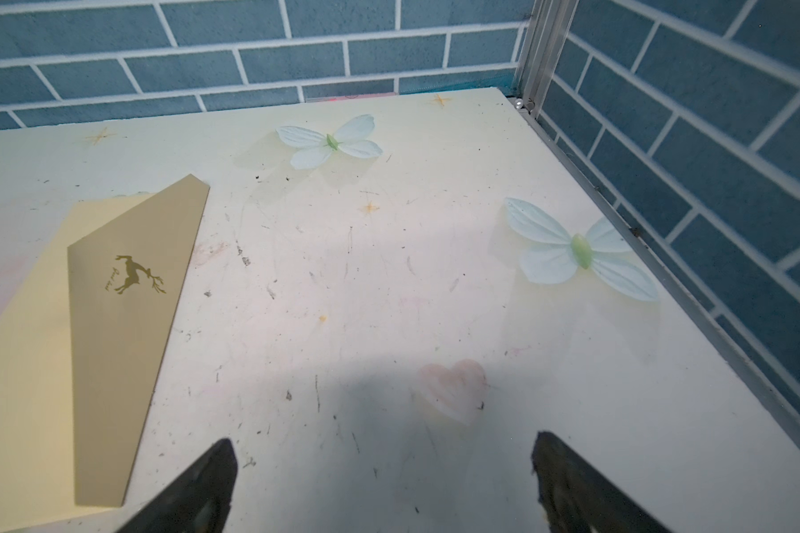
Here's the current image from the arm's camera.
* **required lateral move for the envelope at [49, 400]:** left
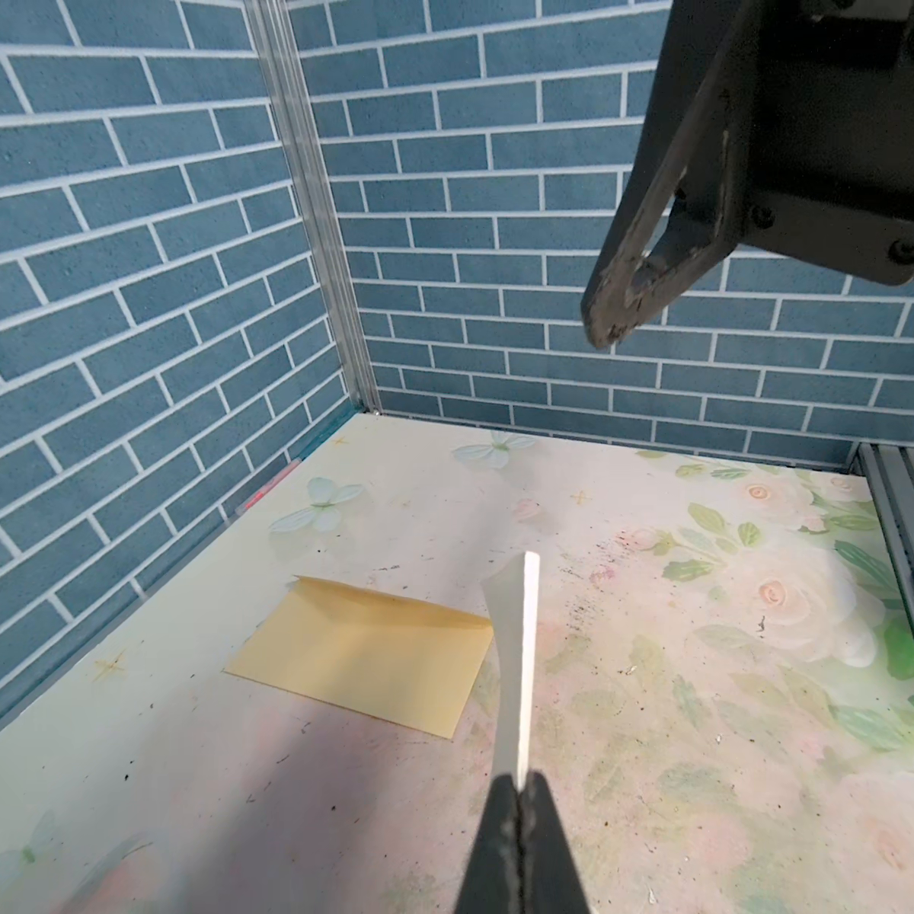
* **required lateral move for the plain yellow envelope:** left
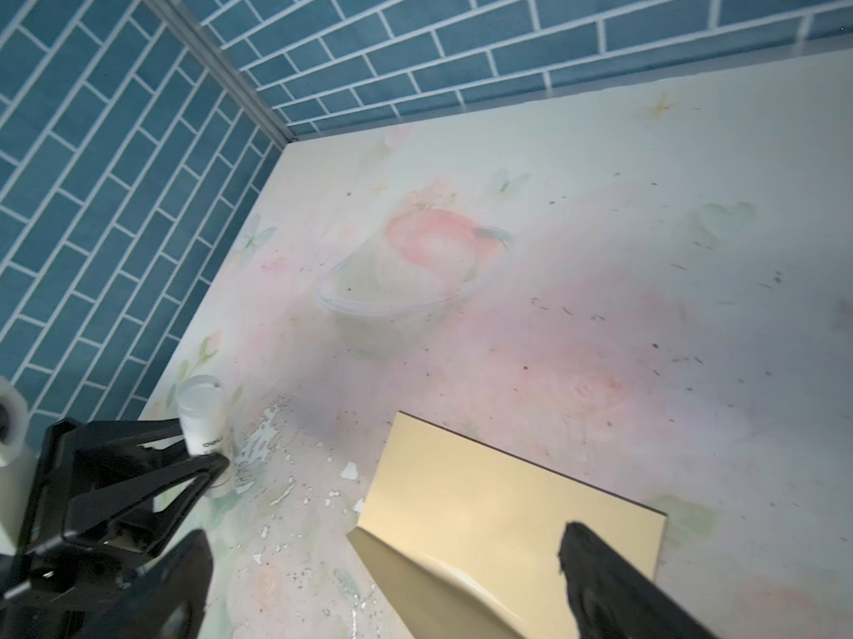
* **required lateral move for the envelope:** right
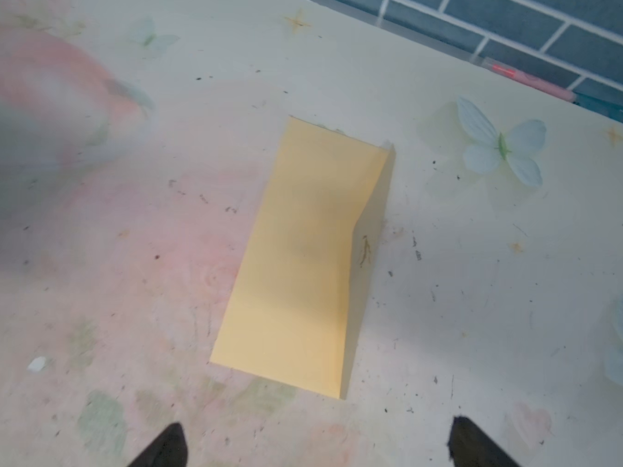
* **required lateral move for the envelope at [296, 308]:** left
